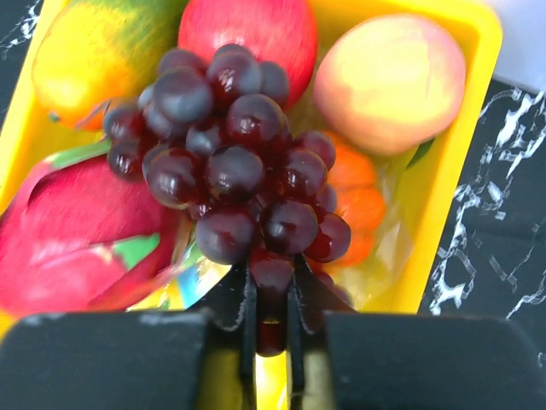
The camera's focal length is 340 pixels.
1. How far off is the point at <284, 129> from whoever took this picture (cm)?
I'd estimate 11.7 centimeters.
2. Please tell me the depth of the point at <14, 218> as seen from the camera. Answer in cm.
That's 14.9 centimeters.
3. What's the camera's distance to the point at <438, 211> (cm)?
The point at <438, 211> sits about 17.3 centimeters away.
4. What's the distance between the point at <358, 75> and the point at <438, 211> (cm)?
I get 8.1 centimeters.
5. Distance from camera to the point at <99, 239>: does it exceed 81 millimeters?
Yes
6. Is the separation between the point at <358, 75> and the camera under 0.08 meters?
No
